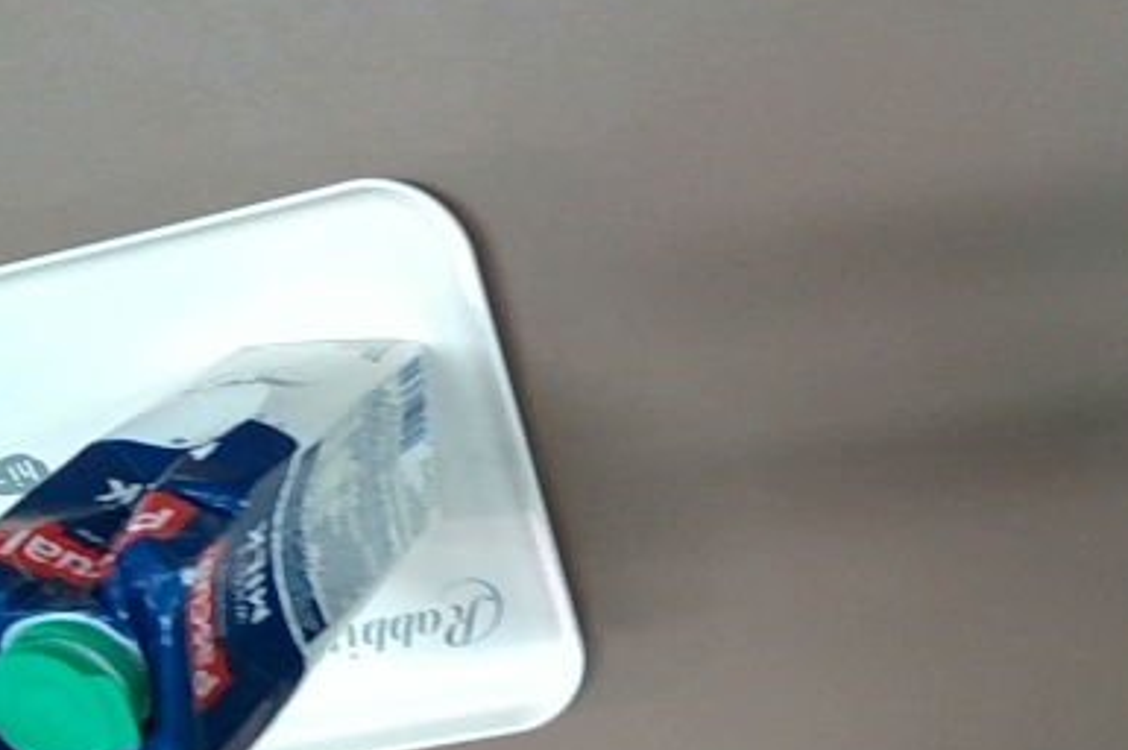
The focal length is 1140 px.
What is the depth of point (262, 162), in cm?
39.8
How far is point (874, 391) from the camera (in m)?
0.409
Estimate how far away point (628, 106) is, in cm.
38.5
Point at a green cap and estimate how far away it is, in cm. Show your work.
Position in the image: (62, 695)
Edge pixels: (1, 651), (139, 740)
Apparent span = √((139 - 1)² + (740 - 651)²) = 164 px
Actual span ≈ 3.3 cm
Depth = focal length · actual span / apparent span = 1140 · 3.3 / 164 = 22.9 cm
